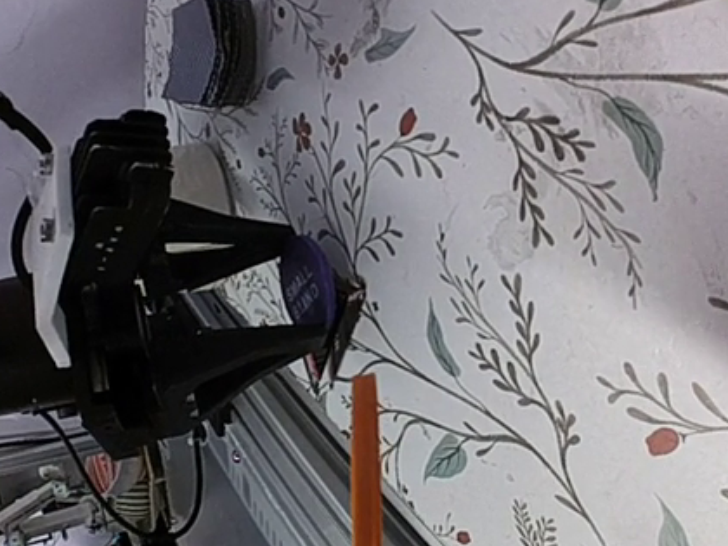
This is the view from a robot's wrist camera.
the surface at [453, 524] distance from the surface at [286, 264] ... 13 centimetres.
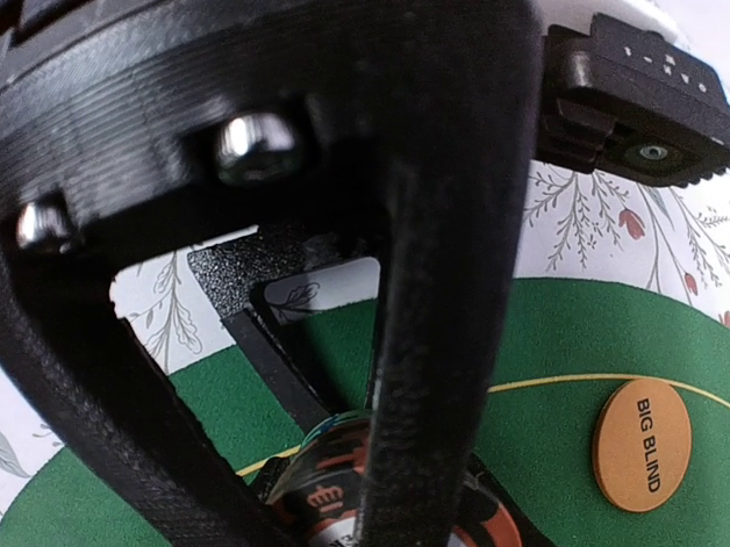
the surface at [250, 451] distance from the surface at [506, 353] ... 8 centimetres.
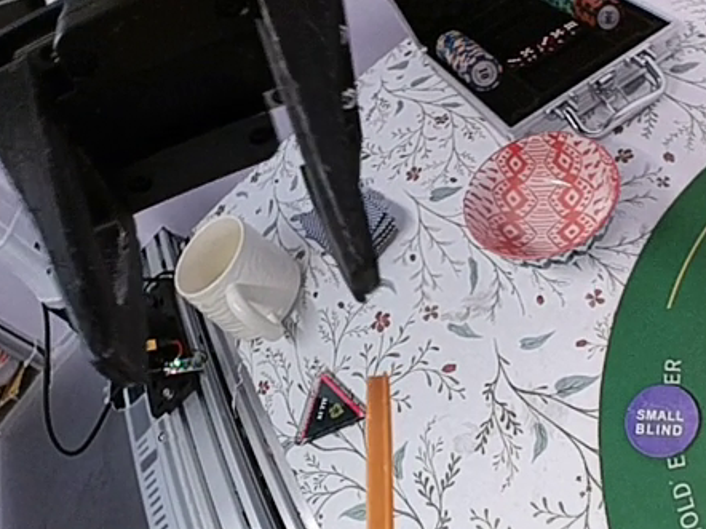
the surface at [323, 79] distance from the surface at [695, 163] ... 38 centimetres.
